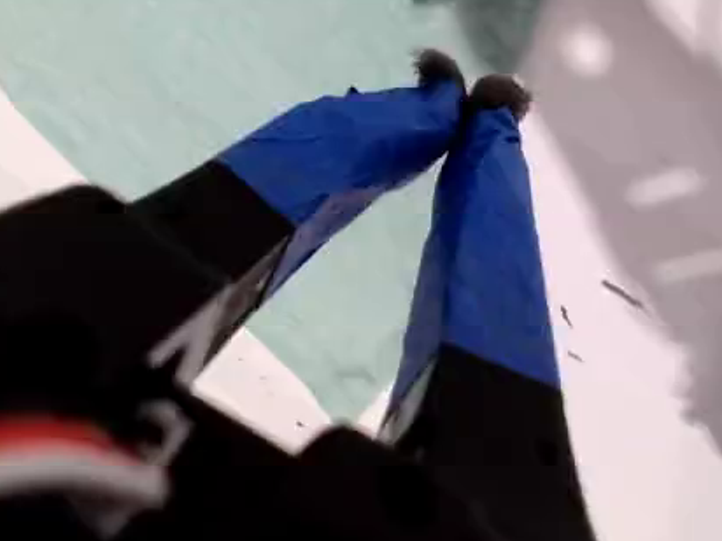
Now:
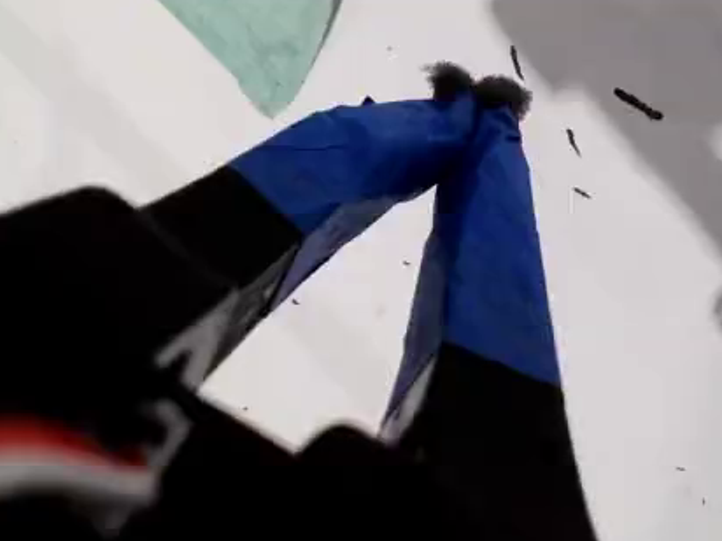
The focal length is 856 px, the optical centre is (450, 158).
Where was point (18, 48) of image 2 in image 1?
out of view
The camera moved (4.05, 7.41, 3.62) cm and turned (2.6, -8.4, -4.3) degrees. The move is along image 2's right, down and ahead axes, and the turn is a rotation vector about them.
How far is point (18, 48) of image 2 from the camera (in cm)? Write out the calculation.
In image 1: out of view, so can't triangulate
Estimated depth ≈ 41.1 cm
